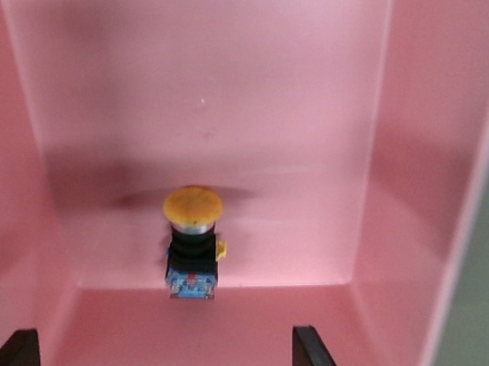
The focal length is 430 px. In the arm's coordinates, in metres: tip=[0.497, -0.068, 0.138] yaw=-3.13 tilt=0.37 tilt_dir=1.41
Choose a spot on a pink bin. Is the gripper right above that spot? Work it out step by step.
Pink bin: at (311, 64)
Spot straight below the gripper: (190, 168)
Gap right in the picture ≈ 0.074 m
Gap up in the picture ≈ 0.070 m
Picture right, in the arm's axes = (cos(yaw), sin(yaw)) = (cos(-3.13), sin(-3.13)) = (-1.000, -0.012)
Picture up, in the arm's axes = (-sin(yaw), cos(yaw)) = (0.012, -1.000)
Move = gap right × picture right + gap up × picture up = 0.074 × (-1.000, -0.012) + 0.070 × (0.012, -1.000) = (-0.073, -0.071) m
Goal = tip + move = (0.497, -0.068) + (-0.073, -0.071) = (0.424, -0.139) m
Distance to move = √((-0.073)² + (-0.071)²) = 0.102 m
Lined up (within 0.02 m)? 0.102 ≥ 0.02, so no
